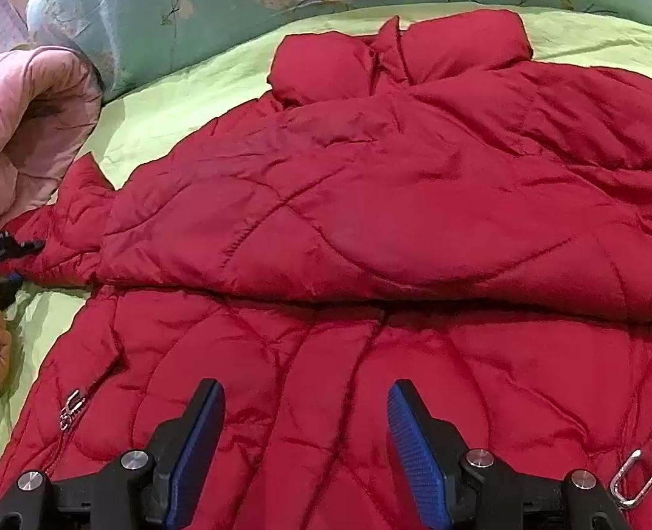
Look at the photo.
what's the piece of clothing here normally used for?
It's worn to keep a person warm in cold weather.
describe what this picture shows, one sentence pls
A red quilted jacket lies on light green bedding with its sleeves folded across it, and black gripper fingers with blue pads reach in from the bottom of the frame.
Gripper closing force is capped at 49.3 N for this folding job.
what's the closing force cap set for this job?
49.3 N
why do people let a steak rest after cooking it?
Resting helps the meat hold on to its juices when it's cut.
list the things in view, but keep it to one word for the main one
Jacket
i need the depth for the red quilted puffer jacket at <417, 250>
~16.1 centimetres
